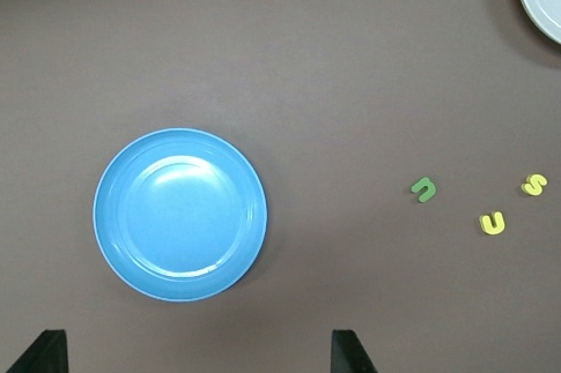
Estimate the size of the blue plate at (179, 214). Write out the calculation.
Actual span ~ 19.9 cm
Edges: (93, 215), (267, 215)
Apparent span = 267 - 93 = 174 px
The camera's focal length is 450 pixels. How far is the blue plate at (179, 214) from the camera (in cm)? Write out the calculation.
Depth = focal length * actual span / apparent span = 450 * 19.9 / 174 = 51.5 cm
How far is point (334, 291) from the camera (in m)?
0.525
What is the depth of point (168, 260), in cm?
52.5
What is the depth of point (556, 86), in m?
0.510
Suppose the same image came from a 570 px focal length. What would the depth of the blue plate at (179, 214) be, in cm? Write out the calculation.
Depth = focal length * actual span / apparent span = 570 * 19.9 / 174 = 65.2 cm
